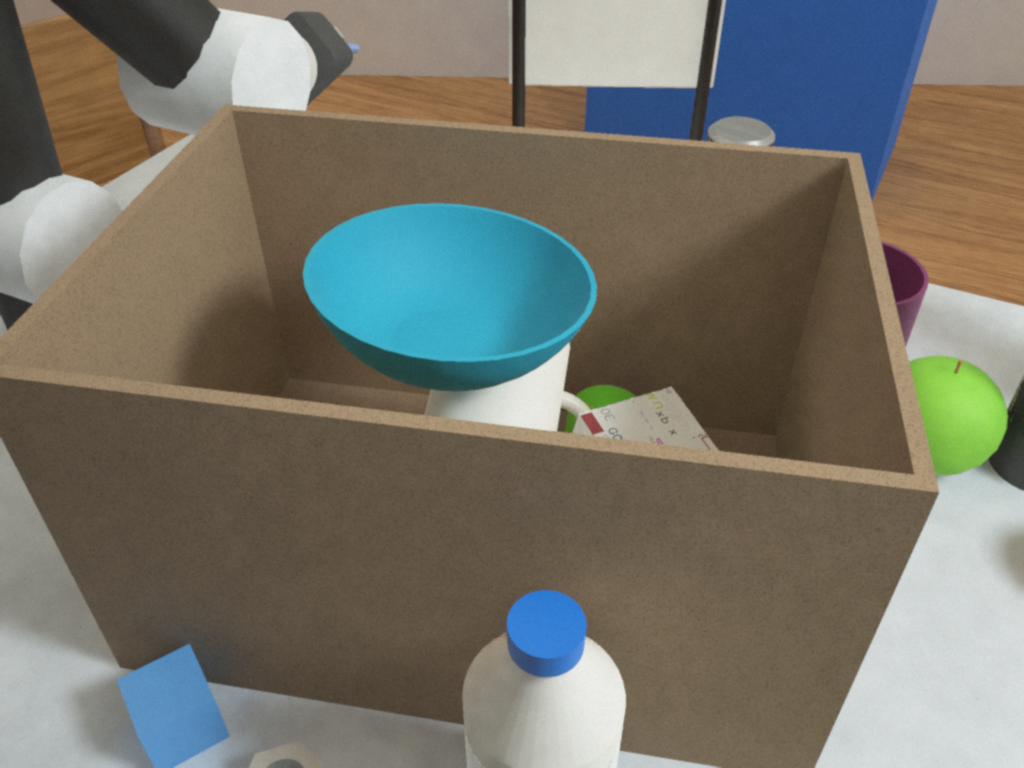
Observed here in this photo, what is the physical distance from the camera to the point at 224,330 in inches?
23.00

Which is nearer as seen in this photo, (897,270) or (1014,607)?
(1014,607)

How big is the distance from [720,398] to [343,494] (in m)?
0.34

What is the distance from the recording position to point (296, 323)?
0.67 meters

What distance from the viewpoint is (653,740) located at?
468mm

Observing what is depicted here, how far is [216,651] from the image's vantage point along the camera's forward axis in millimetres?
488

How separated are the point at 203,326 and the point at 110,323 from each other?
0.324ft

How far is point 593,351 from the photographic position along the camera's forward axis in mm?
634

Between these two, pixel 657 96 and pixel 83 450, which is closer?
pixel 83 450

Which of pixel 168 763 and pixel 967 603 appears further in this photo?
pixel 967 603

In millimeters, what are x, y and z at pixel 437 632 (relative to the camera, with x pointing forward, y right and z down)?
(438, -36, 119)

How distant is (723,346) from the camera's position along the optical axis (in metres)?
0.61

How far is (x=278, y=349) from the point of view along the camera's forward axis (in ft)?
2.22

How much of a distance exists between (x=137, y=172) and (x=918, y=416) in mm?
848

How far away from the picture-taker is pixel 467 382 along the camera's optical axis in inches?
17.11

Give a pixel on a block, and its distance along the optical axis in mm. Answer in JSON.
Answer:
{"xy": [173, 708], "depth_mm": 459}

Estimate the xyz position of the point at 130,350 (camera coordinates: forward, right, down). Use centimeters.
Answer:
(47.9, -20.0, -1.8)

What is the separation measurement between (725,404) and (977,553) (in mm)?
183
